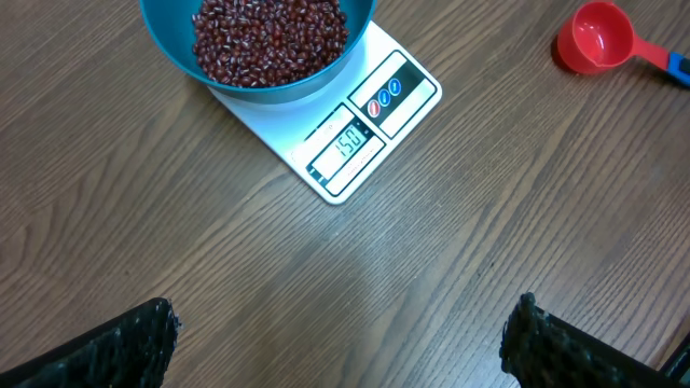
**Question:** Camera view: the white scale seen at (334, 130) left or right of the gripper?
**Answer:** left

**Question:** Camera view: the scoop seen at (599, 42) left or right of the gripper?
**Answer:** right

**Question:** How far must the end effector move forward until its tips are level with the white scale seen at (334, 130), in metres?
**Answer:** 0.235m

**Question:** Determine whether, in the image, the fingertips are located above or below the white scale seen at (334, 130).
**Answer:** below

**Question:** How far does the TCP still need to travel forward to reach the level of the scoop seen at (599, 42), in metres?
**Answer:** 0.306m

